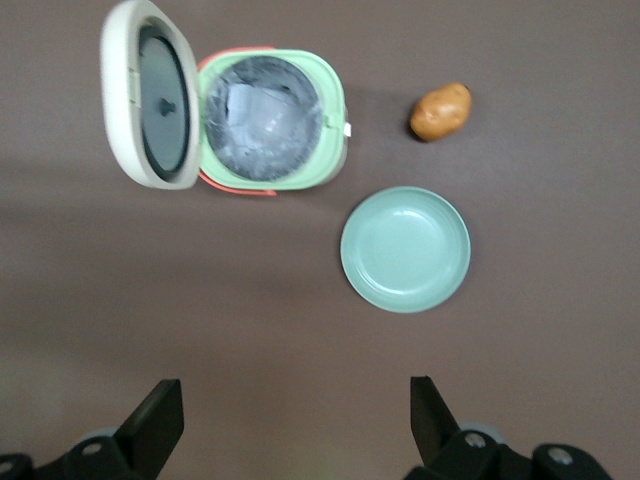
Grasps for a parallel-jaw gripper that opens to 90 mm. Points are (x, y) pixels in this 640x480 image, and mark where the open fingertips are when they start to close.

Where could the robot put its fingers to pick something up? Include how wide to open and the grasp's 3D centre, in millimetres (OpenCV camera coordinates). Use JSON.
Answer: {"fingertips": [[427, 88], [451, 141]], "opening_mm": 86, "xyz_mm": [170, -186, 567]}

